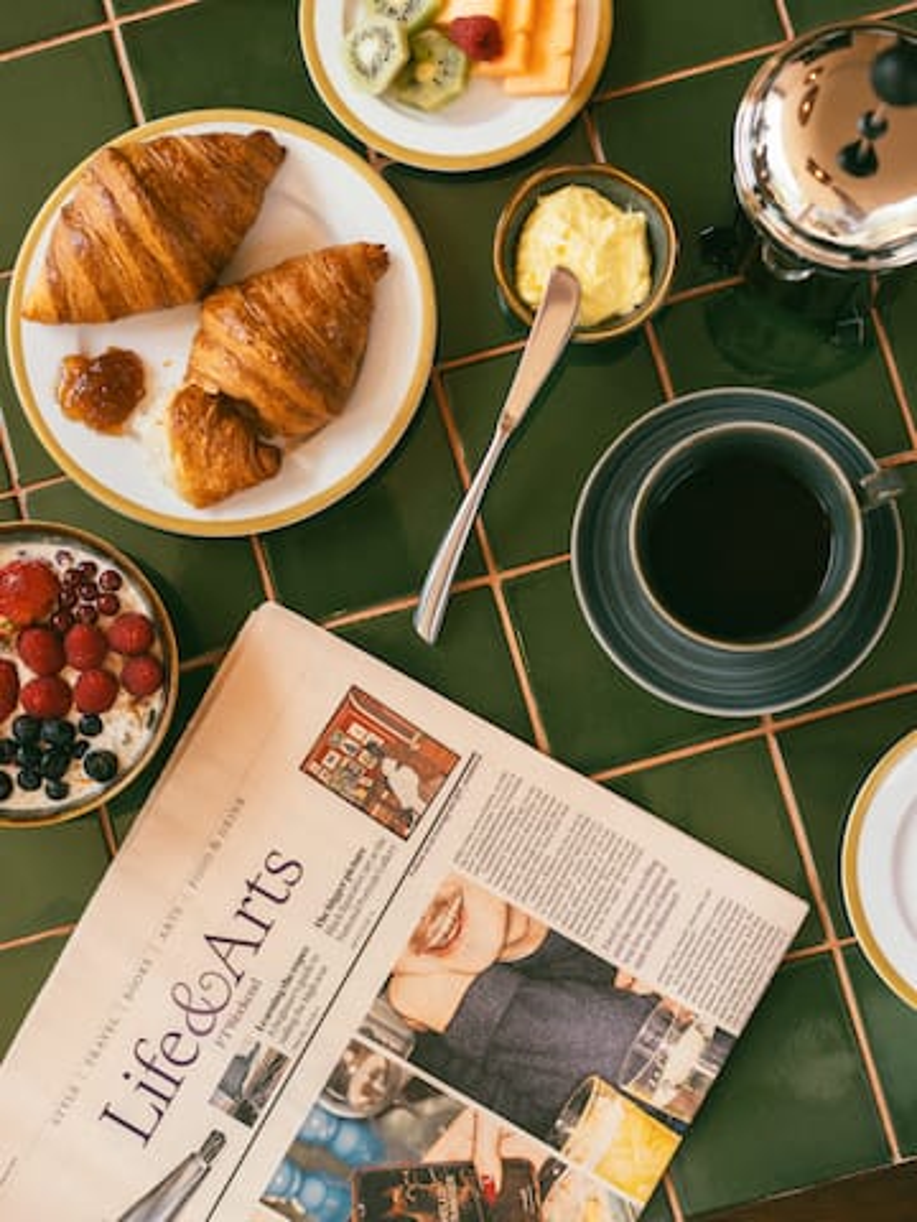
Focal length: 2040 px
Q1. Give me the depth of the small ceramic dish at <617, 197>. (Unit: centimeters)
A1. 95.6

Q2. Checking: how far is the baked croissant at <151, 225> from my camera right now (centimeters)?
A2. 93.6

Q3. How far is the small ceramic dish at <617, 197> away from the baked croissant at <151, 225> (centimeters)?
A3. 21.7

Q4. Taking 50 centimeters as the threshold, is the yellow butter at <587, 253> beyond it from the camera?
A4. yep

